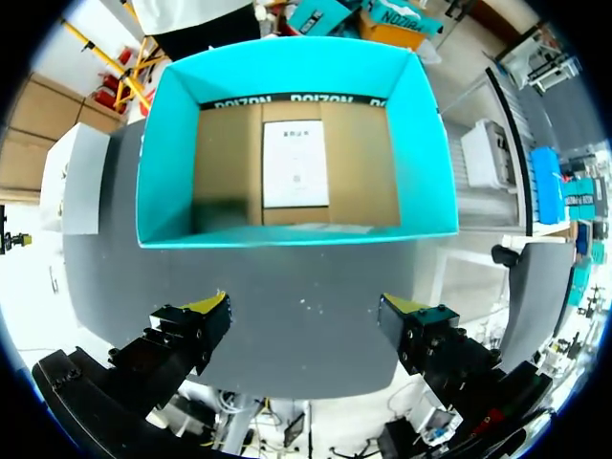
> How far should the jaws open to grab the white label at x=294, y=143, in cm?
11.1
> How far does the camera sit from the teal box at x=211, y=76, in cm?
24.6
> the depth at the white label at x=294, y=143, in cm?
34.4
